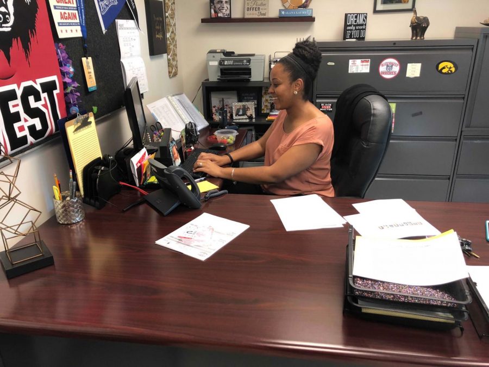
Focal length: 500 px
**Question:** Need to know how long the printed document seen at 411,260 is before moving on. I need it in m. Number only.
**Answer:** 0.28

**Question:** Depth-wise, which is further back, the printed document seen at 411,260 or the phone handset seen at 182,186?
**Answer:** phone handset

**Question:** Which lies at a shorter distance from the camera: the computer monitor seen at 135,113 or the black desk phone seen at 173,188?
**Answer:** black desk phone

